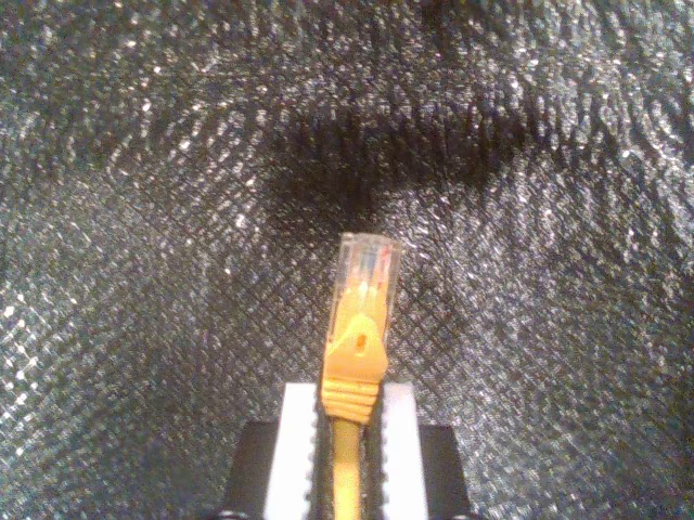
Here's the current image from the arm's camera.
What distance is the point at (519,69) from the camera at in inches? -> 13.0 inches
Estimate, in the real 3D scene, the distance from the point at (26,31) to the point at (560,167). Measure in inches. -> 10.8 inches
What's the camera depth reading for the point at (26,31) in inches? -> 13.1 inches
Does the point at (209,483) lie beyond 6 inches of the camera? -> Yes
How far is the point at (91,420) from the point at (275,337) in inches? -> 3.9 inches
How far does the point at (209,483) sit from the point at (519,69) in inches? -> 10.1 inches
